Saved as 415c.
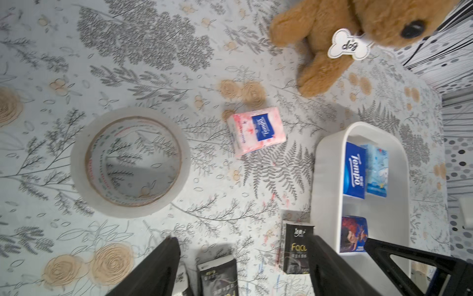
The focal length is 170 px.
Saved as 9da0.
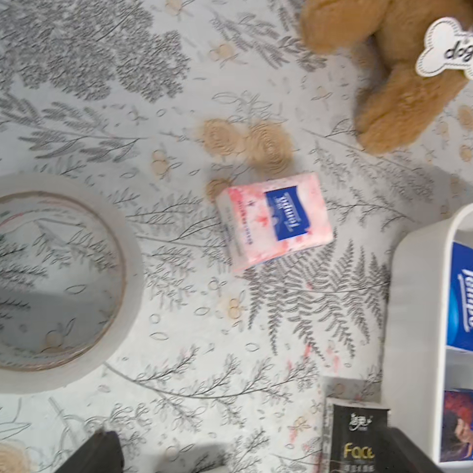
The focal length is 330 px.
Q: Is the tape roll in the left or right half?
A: left
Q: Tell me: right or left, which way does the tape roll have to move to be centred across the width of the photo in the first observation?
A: right
